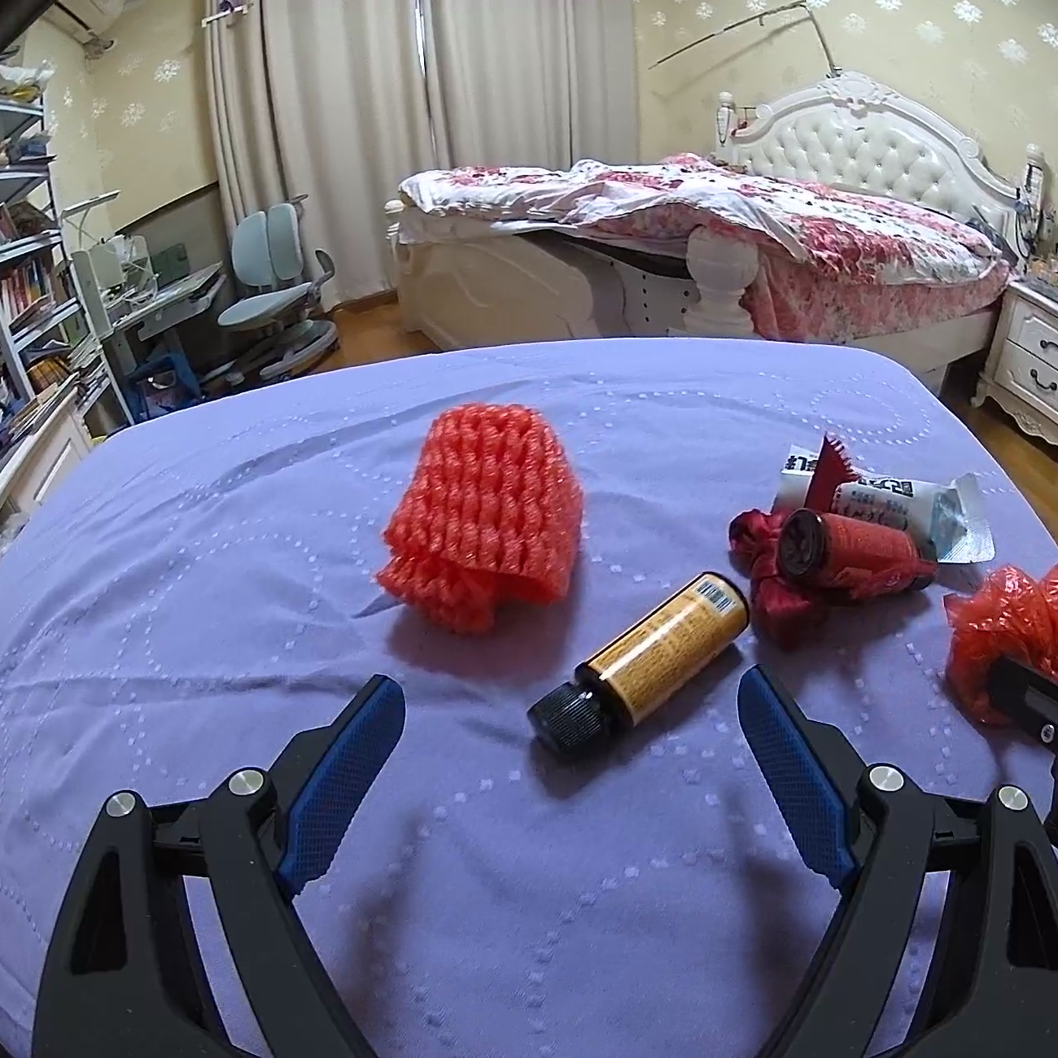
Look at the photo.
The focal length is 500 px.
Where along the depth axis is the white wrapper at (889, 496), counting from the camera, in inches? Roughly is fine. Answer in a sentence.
Measured from the camera, the white wrapper at (889, 496) is 6 inches away.
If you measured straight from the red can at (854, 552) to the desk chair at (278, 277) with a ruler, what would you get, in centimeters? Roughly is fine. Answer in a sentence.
A straight line from the red can at (854, 552) to the desk chair at (278, 277) would be 248 centimeters long.
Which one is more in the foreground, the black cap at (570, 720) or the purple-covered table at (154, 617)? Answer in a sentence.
Between the black cap at (570, 720) and the purple-covered table at (154, 617), the one that comes first in depth is the black cap.
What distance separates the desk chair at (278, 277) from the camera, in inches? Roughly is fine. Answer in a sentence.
In this image, the depth of the desk chair at (278, 277) is roughly 69 inches.
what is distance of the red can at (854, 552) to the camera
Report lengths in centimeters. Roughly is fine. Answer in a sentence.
From the viewpoint of this photo, the red can at (854, 552) is 13 centimeters away.
